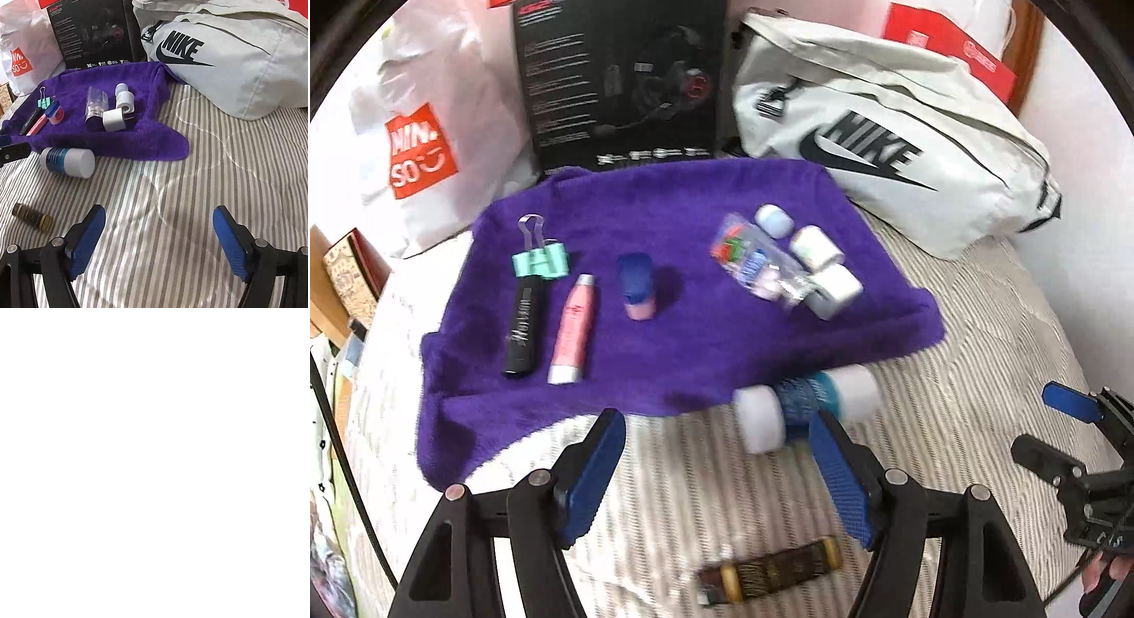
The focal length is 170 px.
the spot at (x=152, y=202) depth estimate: 18.2 centimetres
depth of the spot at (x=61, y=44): 35.1 centimetres
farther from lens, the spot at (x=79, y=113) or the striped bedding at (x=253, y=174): The spot at (x=79, y=113)
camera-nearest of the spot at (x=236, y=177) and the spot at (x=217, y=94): The spot at (x=236, y=177)
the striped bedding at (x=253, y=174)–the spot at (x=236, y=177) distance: 2.6 centimetres
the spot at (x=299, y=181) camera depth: 16.8 centimetres
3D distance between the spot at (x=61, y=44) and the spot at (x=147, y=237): 49.5 centimetres
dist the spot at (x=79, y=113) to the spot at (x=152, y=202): 21.5 centimetres
